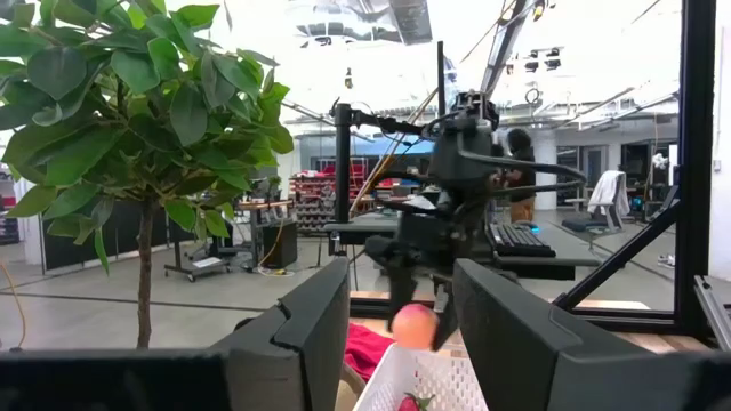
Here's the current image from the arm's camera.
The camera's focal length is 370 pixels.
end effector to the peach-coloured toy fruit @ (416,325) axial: 218 millimeters
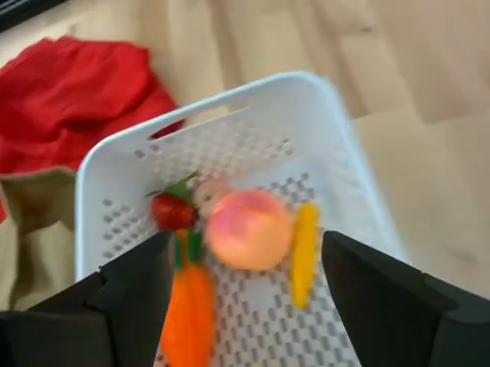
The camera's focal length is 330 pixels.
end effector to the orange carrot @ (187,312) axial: 63 millimeters
